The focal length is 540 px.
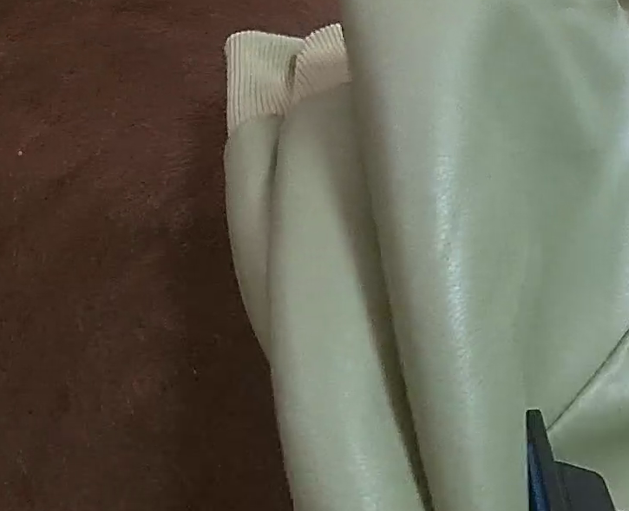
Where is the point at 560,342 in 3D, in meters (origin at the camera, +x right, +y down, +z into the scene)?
(0.057, 0.020, 0.113)

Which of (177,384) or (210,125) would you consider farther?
(210,125)

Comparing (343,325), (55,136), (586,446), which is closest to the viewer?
(343,325)

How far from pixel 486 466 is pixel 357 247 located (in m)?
0.04

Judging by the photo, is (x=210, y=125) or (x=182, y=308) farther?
(x=210, y=125)

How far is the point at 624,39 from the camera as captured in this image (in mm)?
154

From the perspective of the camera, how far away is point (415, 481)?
7.2cm

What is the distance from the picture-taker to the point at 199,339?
0.566 feet

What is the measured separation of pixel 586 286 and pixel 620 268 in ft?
0.05

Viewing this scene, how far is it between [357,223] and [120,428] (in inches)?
4.46

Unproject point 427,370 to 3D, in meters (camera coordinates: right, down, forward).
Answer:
(0.016, 0.017, 0.075)

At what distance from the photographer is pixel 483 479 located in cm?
7.0

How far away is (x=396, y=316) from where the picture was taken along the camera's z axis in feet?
0.26

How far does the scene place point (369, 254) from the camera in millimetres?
86

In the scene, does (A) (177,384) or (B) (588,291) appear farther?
(A) (177,384)

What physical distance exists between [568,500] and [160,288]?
5.57 inches

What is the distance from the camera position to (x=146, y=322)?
171mm

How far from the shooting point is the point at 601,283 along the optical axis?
124mm

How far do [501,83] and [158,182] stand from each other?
0.418 feet

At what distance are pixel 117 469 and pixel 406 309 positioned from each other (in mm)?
119

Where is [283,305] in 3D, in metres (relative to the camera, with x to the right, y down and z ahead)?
(-0.005, 0.008, 0.083)

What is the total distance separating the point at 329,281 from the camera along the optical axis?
82 mm

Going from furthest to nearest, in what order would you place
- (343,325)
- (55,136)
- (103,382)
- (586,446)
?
1. (55,136)
2. (103,382)
3. (586,446)
4. (343,325)
